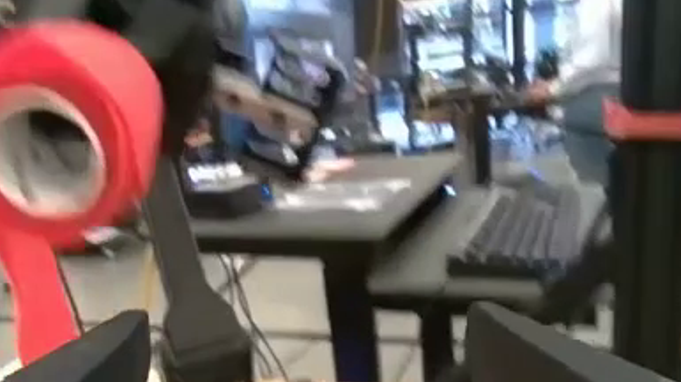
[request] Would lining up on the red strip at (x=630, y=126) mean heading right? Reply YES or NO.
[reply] YES
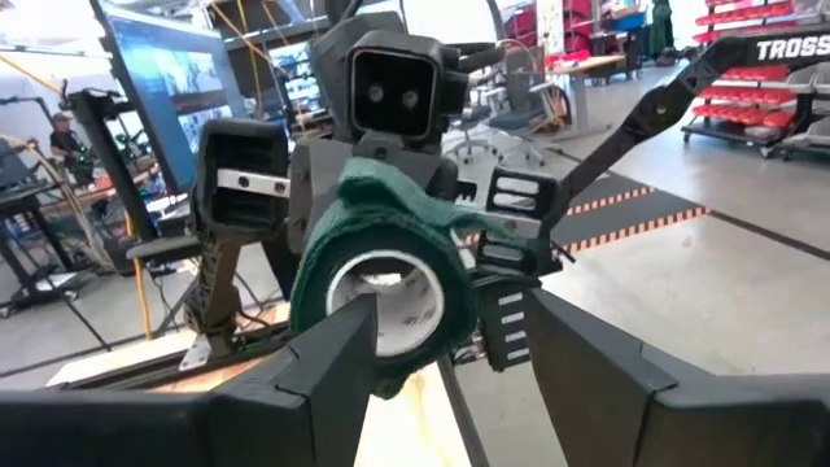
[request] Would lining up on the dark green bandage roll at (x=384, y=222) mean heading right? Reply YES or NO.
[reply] NO
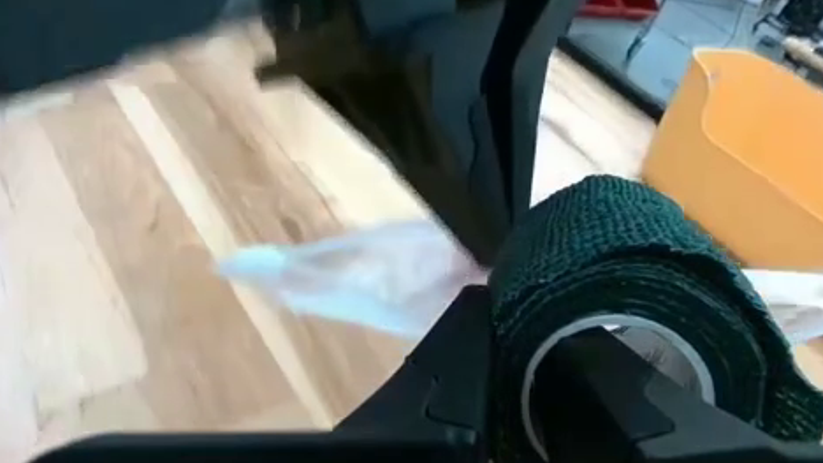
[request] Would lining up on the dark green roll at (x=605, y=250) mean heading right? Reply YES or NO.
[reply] YES
